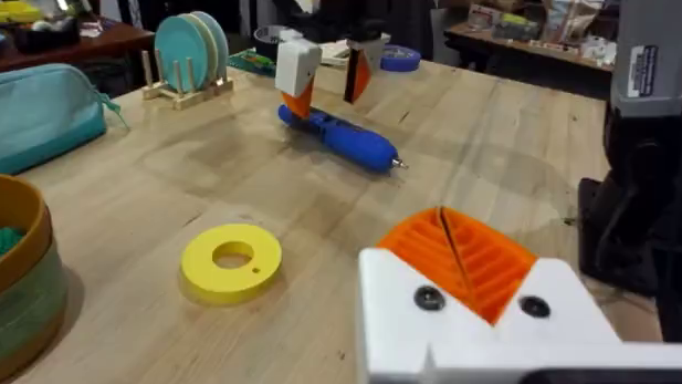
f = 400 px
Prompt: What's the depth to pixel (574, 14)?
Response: Roughly 148.4 centimetres from the viewpoint.

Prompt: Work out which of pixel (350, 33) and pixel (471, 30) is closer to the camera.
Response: Closer: pixel (350, 33)

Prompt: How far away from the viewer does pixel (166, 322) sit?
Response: Roughly 32.3 centimetres.

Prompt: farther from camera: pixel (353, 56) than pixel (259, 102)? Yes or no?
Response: no

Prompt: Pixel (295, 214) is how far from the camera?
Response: Looks like 44.8 centimetres.

